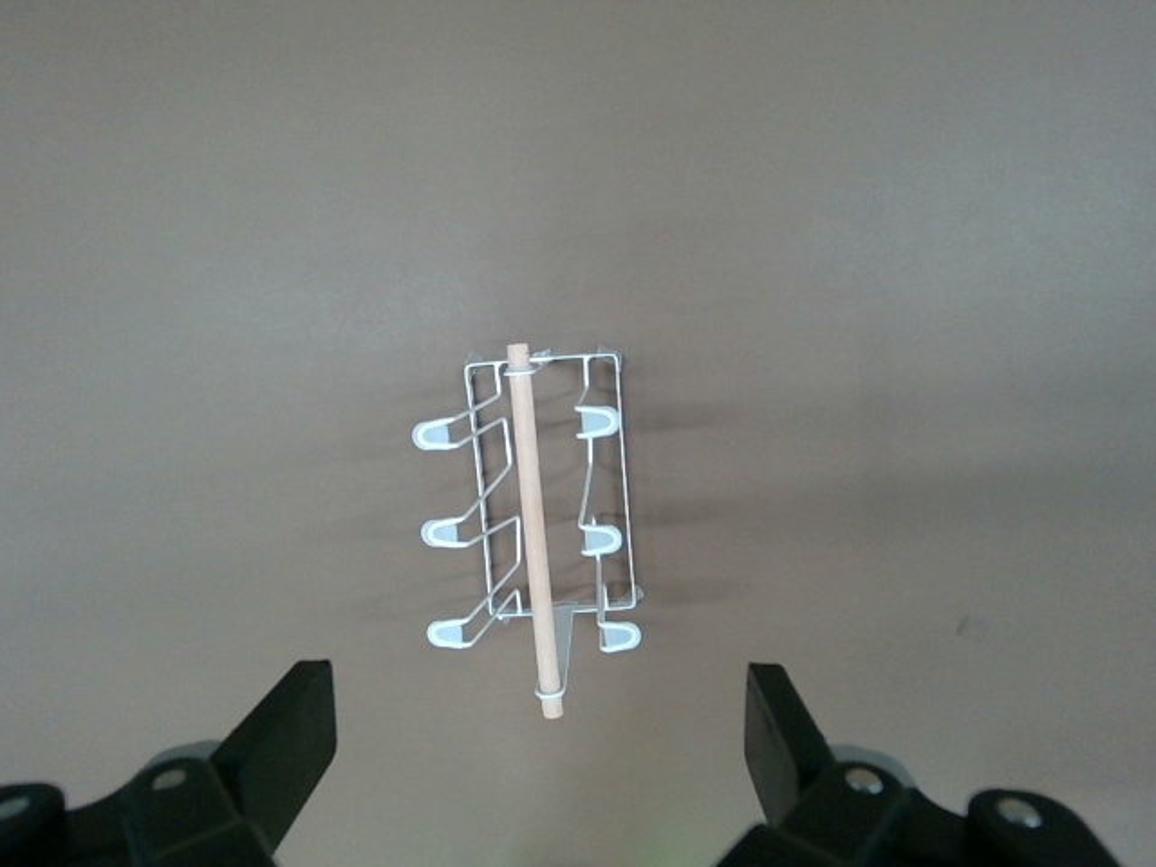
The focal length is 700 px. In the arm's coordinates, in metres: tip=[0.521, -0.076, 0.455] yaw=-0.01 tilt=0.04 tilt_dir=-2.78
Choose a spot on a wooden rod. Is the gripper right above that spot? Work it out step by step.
Wooden rod: pixel (515, 353)
Spot straight below the gripper: (591, 459)
Gap right in the picture ≈ -0.041 m
Gap up in the picture ≈ 0.090 m
Picture right, in the arm's axes = (cos(yaw), sin(yaw)) = (cos(-0.01), sin(-0.01)) = (1.000, -0.010)
Picture up, in the arm's axes = (-sin(yaw), cos(yaw)) = (0.010, 1.000)
Move = gap right · picture right + gap up · picture up = -0.041 · (1.000, -0.010) + 0.090 · (0.010, 1.000) = (-0.040, 0.090) m
New position = tip + move = (0.521, -0.076) + (-0.040, 0.090) = (0.481, 0.014) m
Length of the move = √((-0.040)² + 0.090²) = 0.098 m
Lined up (within 0.02 m)? 0.098 ≥ 0.02, so no
